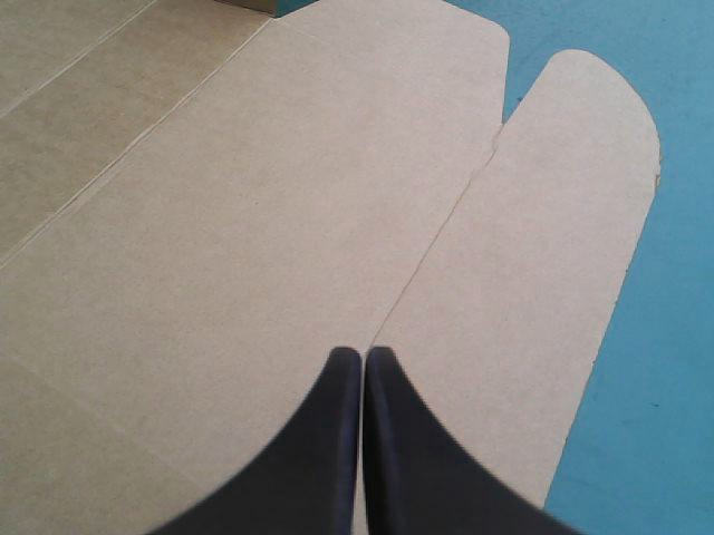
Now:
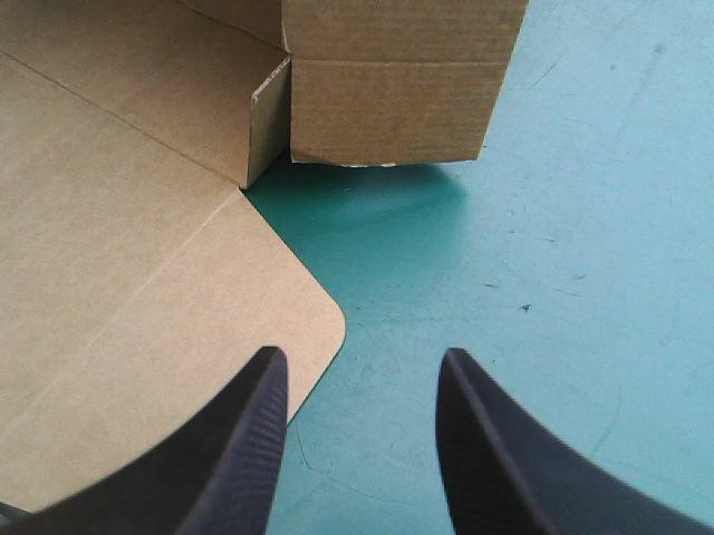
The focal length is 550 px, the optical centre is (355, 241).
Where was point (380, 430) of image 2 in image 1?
hidden
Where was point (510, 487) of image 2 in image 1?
on the gripper
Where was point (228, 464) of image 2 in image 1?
on the gripper
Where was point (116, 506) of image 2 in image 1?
on the gripper
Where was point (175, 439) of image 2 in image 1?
on the gripper
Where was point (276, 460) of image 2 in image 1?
on the gripper
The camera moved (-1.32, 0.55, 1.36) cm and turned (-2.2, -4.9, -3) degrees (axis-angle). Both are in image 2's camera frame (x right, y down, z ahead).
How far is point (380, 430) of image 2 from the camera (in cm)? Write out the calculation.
Match in image 1: hidden, so can't triangulate
Estimated depth ≈ 23.9 cm
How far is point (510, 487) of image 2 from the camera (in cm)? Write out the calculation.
Match in image 1: it moves with the camera, so can't triangulate
Estimated depth ≈ 7.1 cm
